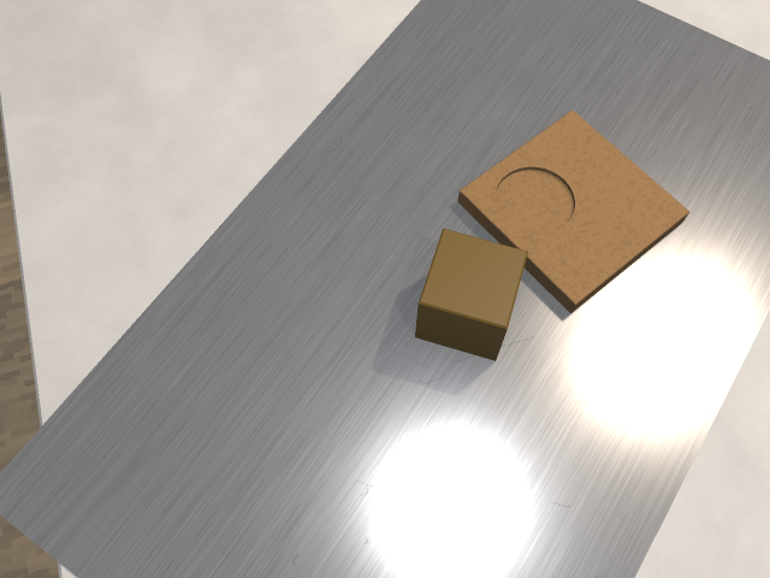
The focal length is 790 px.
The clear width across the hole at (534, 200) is 5 cm.
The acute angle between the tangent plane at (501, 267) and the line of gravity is 90 deg.
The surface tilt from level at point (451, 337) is 90 deg.
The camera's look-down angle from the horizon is 64 deg.
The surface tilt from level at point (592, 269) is 0 deg.
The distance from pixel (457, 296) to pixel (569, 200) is 11 cm.
